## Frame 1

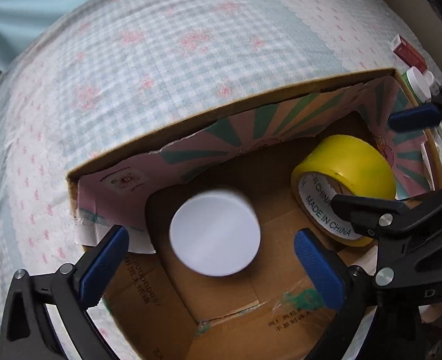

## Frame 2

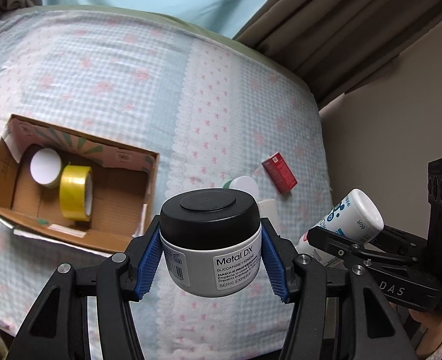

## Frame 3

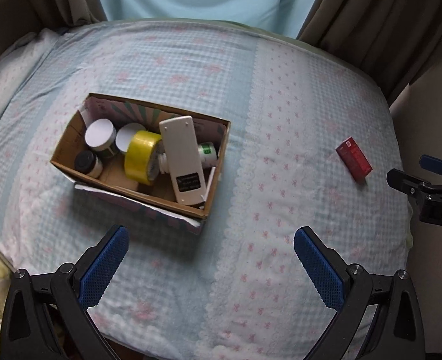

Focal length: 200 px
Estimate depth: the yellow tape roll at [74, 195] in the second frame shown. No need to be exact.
24cm
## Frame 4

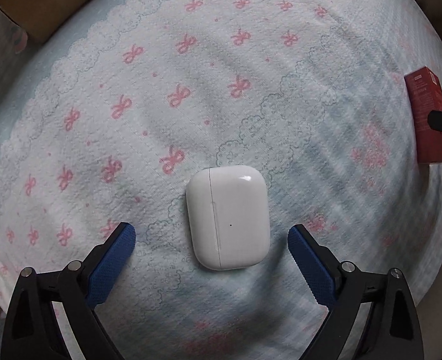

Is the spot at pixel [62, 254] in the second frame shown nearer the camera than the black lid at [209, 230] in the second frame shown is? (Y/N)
N
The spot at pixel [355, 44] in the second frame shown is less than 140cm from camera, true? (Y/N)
Y
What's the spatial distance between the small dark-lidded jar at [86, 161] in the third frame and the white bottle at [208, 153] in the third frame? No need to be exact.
25cm
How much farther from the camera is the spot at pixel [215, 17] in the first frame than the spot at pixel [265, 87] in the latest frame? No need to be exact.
12cm
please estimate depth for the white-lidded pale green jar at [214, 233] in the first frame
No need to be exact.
13cm
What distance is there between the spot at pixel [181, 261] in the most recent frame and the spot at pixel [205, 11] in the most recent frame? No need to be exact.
17cm
